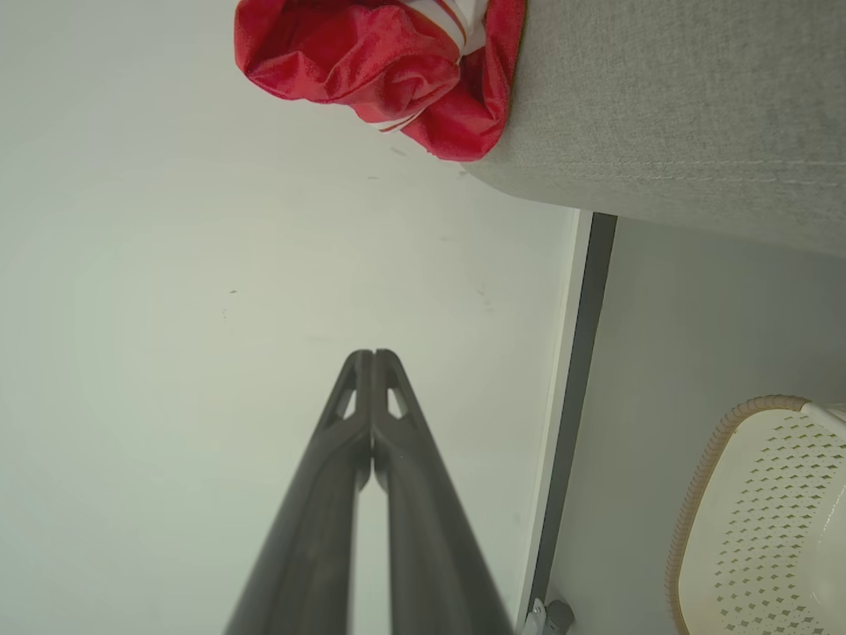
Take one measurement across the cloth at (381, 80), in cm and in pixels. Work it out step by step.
True size ≈ 14.5 cm
Edge pixels: (251, 80), (512, 80)
Apparent size = 512 − 251 = 261 px
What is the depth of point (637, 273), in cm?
63.5
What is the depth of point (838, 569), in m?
0.385
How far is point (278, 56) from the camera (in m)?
0.214
